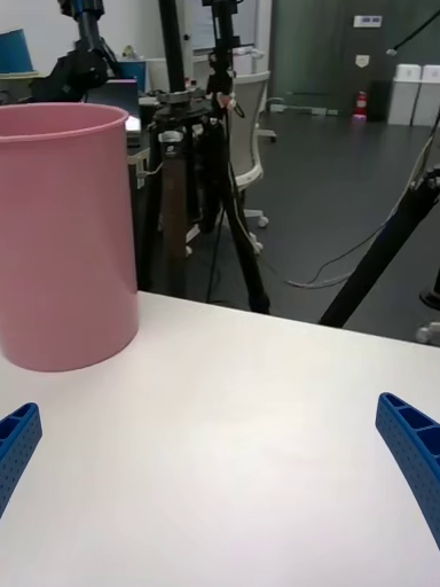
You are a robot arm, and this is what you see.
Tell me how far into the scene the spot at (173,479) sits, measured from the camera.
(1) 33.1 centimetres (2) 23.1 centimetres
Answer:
(1) 33.1 centimetres
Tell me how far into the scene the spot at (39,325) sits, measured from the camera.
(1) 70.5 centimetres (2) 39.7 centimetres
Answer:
(2) 39.7 centimetres
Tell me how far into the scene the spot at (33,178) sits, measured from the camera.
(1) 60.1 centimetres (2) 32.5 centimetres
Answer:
(2) 32.5 centimetres
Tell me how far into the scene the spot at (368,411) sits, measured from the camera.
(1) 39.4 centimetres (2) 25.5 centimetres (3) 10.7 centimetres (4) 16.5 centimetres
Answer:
(1) 39.4 centimetres
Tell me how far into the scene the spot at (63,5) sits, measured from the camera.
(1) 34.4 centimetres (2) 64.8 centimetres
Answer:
(2) 64.8 centimetres
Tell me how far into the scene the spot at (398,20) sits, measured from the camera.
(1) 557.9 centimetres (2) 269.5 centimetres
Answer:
(1) 557.9 centimetres
